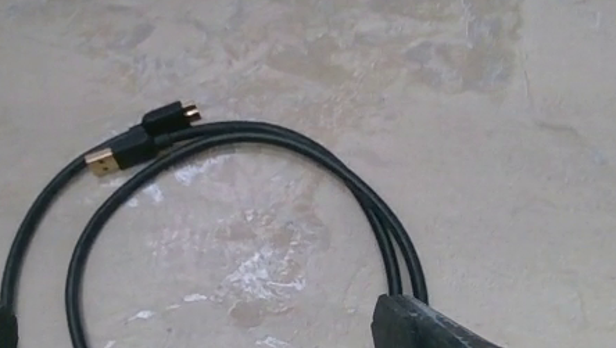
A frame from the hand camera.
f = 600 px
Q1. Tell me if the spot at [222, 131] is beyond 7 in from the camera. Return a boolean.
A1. true

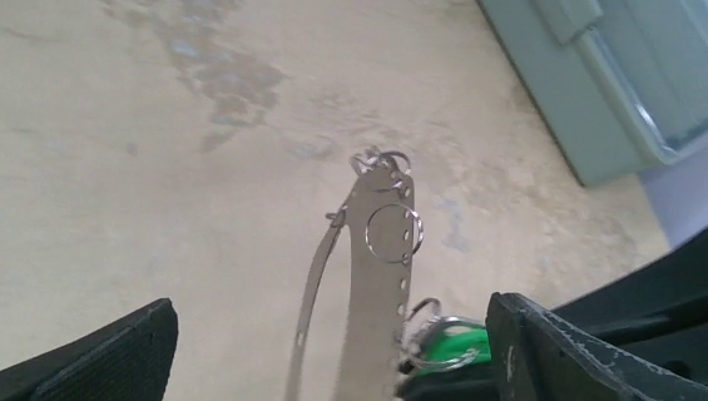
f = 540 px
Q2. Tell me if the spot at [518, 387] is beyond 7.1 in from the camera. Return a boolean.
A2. false

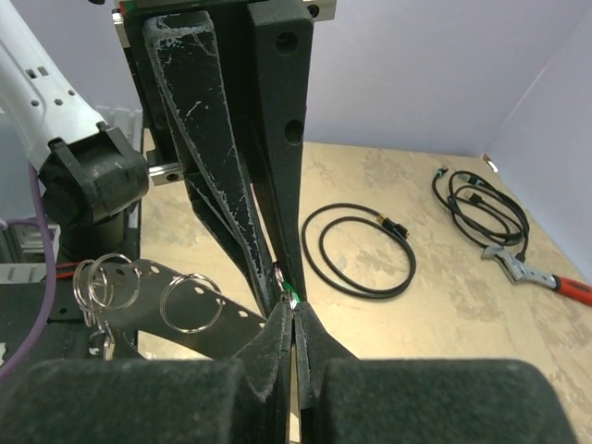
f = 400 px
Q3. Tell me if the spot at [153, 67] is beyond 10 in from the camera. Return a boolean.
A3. false

